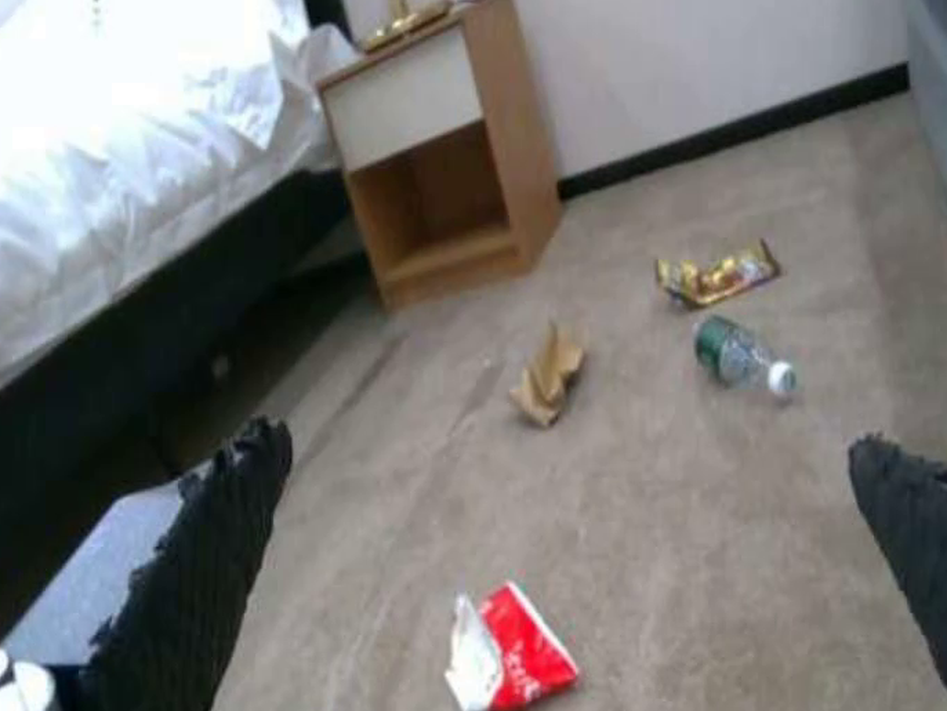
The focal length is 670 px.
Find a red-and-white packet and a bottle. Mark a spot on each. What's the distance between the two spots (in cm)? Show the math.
Red-and-white packet: at (507, 659), depth: about 68.3 cm
Bottle: at (728, 348), depth: about 89.1 cm
Gap in the image plane: about 39.3 cm
Depth gap = 89.1 - 68.3 = 20.8 cm
Straight-line distance = sqrt(gap in the image plane^2 + depth gap^2) = sqrt(39.3^2 + 20.8^2) = 44.5 cm
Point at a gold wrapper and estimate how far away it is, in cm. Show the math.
Pixel: (700, 286)
Edge pixels: (658, 288), (778, 263)
Apparent size = sqrt((778 - 658)^2 + (288 - 263)^2) = 123 px
Actual size: about 20.0 cm
Distance from the camera = focal length * actual size / apparent size = 670 * 20.0 / 123 = 108.9 cm
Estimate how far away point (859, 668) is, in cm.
55.4
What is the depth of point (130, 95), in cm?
117.6
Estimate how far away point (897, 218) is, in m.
1.084
